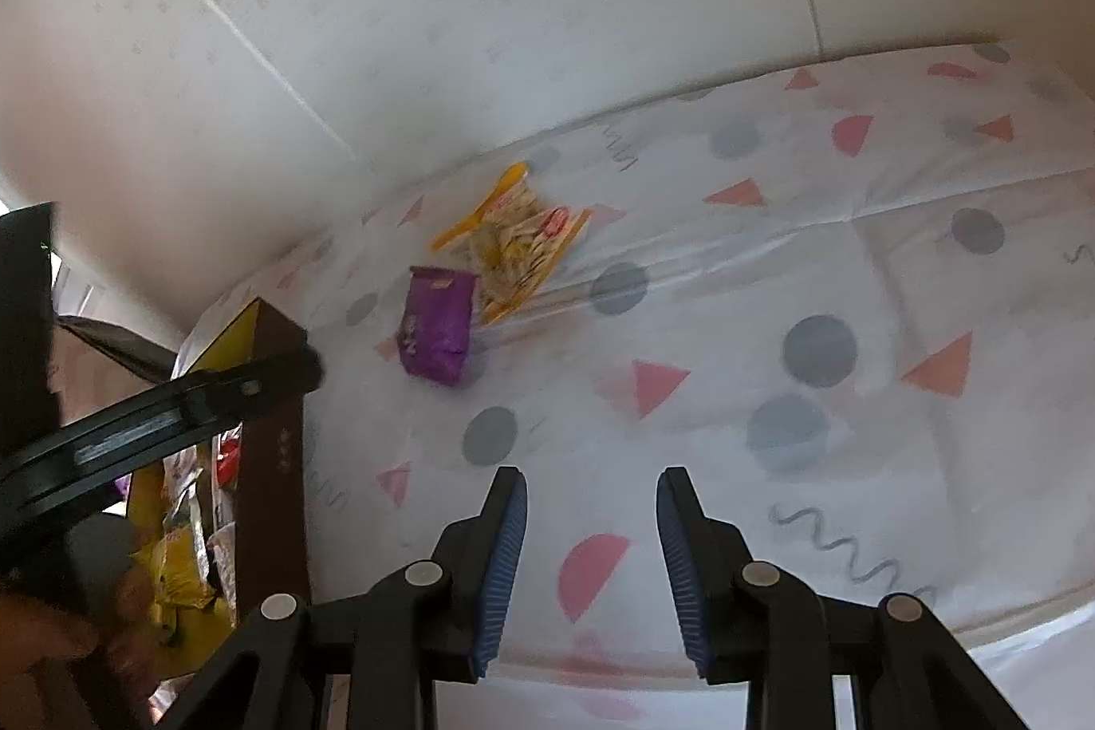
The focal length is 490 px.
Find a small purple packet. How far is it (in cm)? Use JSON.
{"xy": [431, 334], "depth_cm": 24.2}
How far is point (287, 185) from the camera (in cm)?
39.9
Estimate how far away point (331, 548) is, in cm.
22.9
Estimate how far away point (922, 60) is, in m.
0.230
